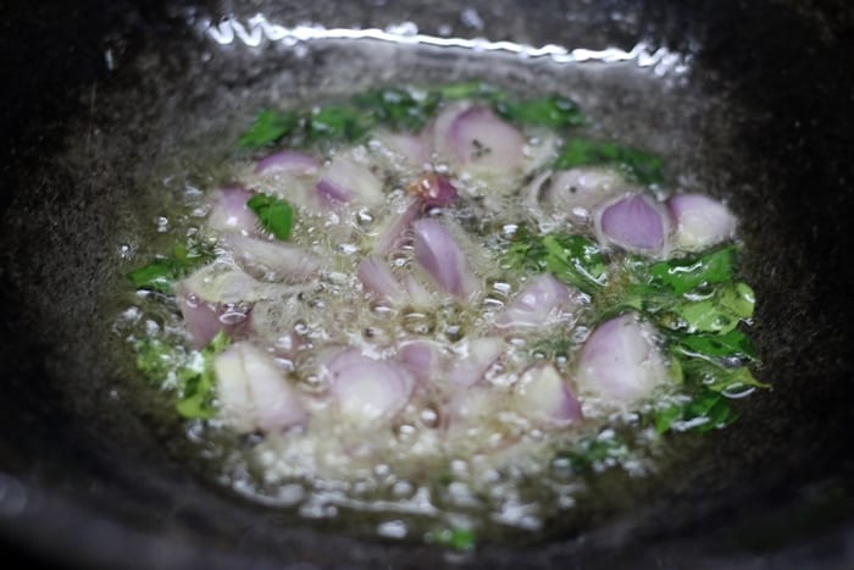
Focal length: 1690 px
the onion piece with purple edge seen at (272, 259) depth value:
45 cm
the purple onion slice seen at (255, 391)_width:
2 cm
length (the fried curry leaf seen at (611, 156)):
3 cm
